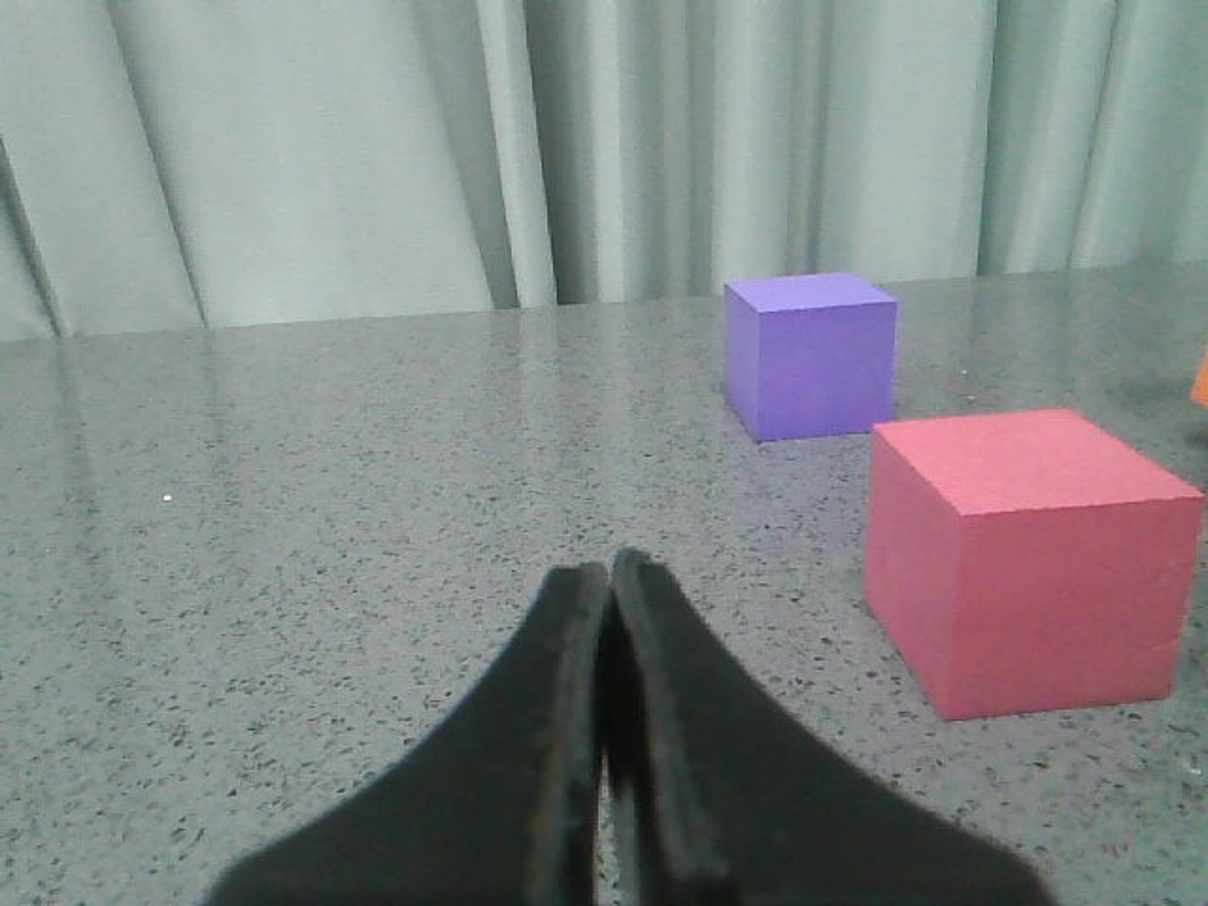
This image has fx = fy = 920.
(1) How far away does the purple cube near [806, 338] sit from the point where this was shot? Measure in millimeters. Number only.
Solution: 394
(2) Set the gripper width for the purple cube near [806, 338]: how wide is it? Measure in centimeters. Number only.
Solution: 7.7
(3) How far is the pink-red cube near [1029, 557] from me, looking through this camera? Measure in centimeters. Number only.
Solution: 22.2
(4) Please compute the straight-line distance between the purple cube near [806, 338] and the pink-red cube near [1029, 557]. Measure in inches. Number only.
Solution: 7.3
